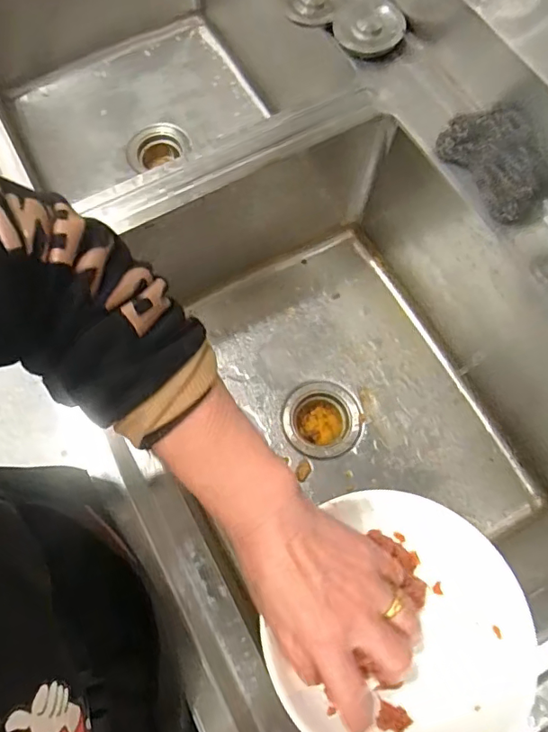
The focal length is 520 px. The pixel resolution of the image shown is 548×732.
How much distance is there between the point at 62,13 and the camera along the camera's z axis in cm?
101.4

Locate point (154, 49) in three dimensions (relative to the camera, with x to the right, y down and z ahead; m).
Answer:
(-0.223, -0.587, 0.943)

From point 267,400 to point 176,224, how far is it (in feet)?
0.951

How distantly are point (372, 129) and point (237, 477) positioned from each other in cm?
48.3

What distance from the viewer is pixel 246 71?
38.76 inches

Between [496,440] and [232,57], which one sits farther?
[232,57]

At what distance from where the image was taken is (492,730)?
0.332 metres

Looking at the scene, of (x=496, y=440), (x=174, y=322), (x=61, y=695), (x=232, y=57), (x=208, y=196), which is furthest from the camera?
(x=232, y=57)

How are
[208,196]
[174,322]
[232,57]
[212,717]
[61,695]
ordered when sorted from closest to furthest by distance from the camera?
[61,695], [174,322], [212,717], [208,196], [232,57]

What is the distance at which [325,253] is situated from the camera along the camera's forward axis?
823 millimetres

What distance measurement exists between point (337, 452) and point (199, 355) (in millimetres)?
476

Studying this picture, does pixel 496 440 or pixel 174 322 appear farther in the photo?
pixel 496 440

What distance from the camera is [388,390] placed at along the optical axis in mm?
767

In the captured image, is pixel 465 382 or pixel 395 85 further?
pixel 465 382

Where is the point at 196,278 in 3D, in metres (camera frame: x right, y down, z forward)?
(-0.111, -0.125, 0.730)

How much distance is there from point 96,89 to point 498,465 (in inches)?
35.98

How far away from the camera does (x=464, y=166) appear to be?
0.588 m

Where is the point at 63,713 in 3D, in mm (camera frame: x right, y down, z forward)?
(-77, 127, 185)

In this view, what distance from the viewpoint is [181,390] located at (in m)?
0.290

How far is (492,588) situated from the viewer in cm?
37.9

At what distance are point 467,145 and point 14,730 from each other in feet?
2.023

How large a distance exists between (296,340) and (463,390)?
0.251 m

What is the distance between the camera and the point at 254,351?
78.1 centimetres
